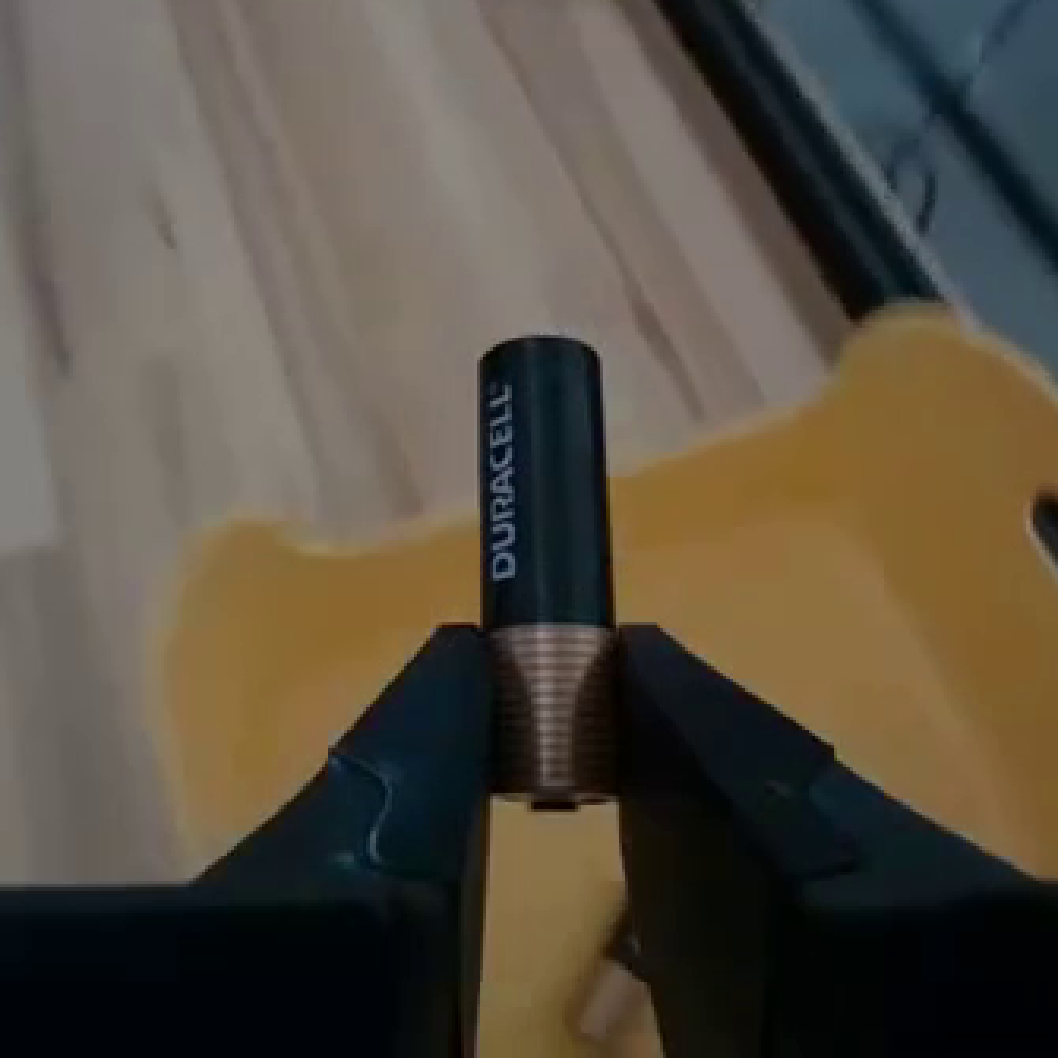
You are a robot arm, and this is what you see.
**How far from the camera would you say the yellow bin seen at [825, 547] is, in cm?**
28.8 centimetres

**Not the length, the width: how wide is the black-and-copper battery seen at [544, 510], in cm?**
1.3 centimetres

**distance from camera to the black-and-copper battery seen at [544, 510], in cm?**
10.4 centimetres

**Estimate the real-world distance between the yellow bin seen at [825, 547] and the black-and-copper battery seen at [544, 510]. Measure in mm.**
210 millimetres

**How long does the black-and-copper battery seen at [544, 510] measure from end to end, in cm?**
4.9 centimetres

